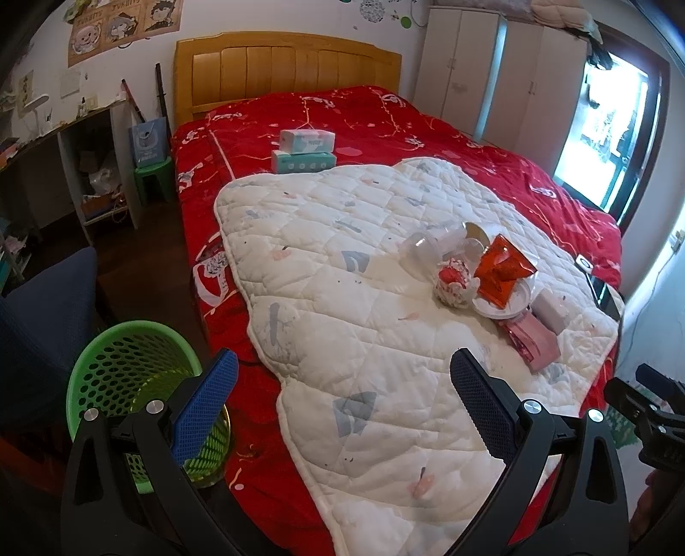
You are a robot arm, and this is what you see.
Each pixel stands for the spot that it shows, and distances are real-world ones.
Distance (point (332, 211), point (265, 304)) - 22.8 centimetres.
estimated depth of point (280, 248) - 35.0 centimetres.
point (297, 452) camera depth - 20.3 centimetres.
